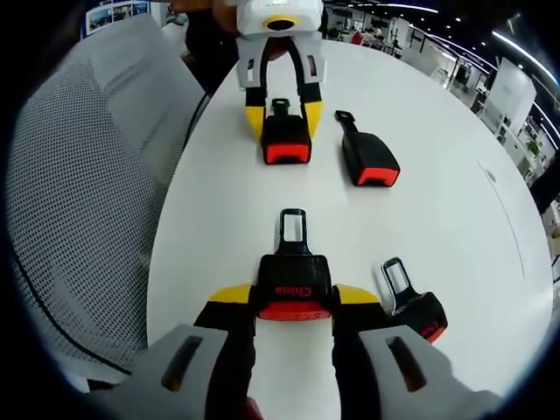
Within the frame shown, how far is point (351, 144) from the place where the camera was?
0.185 metres

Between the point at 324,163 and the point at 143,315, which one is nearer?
the point at 143,315

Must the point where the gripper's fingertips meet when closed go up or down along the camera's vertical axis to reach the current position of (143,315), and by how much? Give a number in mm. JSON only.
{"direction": "down", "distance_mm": 38}

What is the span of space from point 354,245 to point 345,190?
6.1 cm

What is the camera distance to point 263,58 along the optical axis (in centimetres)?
14.9

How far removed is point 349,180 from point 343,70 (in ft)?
1.513

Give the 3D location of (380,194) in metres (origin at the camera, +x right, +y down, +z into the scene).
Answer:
(0.104, -0.016, 0.186)

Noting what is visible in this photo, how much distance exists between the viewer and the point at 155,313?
0.361 feet

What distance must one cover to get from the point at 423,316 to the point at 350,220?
0.361ft

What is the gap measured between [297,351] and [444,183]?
29.7 centimetres

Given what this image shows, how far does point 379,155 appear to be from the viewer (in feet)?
0.558

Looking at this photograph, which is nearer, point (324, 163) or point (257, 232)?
point (257, 232)

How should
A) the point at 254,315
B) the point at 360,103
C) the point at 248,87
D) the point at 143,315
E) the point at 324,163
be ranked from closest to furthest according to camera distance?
the point at 254,315, the point at 143,315, the point at 248,87, the point at 324,163, the point at 360,103

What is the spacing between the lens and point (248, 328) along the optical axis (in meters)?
0.070

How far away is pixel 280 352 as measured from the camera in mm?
105

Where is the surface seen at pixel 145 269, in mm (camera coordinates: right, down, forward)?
(-140, 60, 139)

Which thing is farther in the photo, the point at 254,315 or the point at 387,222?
the point at 387,222

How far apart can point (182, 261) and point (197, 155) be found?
0.135m

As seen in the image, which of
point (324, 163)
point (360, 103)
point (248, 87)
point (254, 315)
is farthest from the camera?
point (360, 103)

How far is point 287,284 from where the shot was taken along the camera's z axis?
11.2 cm

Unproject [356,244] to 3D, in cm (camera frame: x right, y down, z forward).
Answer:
(6.2, 3.1, 15.4)

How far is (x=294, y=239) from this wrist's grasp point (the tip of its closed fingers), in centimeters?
4.4

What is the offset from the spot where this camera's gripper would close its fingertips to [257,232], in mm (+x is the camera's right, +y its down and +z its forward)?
(-28, -42, 32)

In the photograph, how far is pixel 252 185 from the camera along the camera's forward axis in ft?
0.604

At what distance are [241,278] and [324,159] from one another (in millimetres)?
156

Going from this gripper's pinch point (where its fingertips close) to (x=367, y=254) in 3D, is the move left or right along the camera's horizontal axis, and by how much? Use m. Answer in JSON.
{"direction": "right", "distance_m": 0.067}

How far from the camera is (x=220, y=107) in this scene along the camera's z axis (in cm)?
27.9
